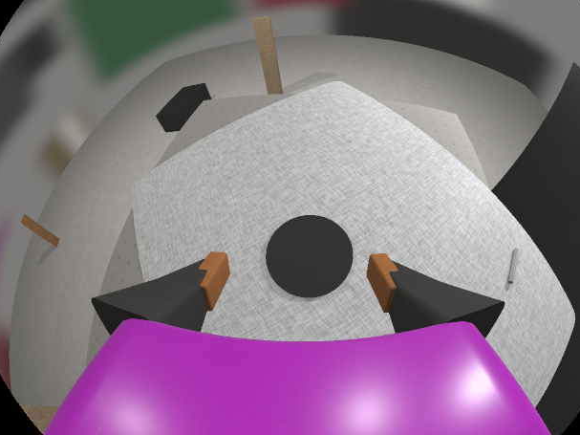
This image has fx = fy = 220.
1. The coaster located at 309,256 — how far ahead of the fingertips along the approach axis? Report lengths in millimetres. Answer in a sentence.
Moving straight along its axis, the tool tip reaches the level of the coaster located at 309,256 after 98 mm.
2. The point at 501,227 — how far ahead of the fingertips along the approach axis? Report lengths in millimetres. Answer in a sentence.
Moving straight along its axis, the tool tip reaches the level of the point at 501,227 after 93 mm.
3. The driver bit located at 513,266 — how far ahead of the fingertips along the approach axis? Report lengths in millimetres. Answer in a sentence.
Moving straight along its axis, the tool tip reaches the level of the driver bit located at 513,266 after 48 mm.
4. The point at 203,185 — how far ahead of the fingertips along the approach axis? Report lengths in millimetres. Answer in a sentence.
Moving straight along its axis, the tool tip reaches the level of the point at 203,185 after 183 mm.
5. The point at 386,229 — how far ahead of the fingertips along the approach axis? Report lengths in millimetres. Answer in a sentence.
Moving straight along its axis, the tool tip reaches the level of the point at 386,229 after 114 mm.
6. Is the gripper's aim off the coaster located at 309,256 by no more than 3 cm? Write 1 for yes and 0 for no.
0
